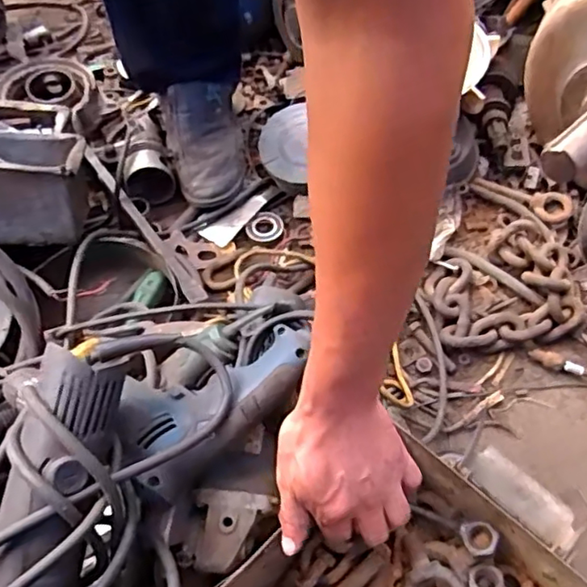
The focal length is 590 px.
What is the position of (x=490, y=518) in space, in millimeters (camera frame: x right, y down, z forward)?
(171, 193, 473)

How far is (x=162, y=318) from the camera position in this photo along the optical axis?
668 millimetres

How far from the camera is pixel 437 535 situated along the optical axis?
513mm

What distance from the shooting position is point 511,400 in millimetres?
664

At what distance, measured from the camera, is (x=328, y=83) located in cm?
29.4

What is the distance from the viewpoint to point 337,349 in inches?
14.64

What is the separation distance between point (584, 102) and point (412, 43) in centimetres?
53.8

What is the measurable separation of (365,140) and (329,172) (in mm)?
33

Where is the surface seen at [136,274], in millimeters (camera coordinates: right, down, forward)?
(-183, -20, 754)

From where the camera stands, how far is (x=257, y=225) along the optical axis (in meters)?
0.821

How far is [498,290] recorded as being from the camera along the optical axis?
737 mm

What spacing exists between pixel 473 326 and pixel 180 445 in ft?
1.281

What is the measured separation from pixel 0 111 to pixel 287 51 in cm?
40.8

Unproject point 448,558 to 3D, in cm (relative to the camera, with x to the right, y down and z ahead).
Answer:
(13.8, 23.2, 48.6)

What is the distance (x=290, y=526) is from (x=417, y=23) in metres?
0.349

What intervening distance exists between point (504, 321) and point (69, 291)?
0.502m

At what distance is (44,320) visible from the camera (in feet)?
2.267

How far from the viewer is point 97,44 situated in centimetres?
105.6
